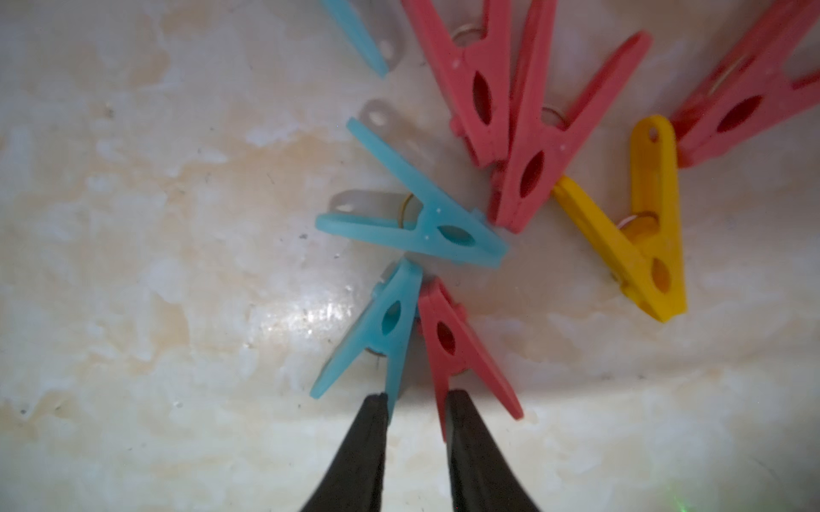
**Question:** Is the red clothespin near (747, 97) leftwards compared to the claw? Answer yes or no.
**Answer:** no

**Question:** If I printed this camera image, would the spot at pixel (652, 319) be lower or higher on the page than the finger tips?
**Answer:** In the camera image, the spot at pixel (652, 319) appears higher than the finger tips.

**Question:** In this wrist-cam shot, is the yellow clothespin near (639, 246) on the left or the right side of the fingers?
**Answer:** That's right.

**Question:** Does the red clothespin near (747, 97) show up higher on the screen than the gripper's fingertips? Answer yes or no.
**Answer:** Yes.

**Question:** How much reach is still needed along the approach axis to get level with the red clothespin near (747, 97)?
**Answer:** It's 0.8 in.

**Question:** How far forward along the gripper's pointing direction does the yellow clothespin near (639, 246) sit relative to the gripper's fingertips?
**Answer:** 0.5 in.

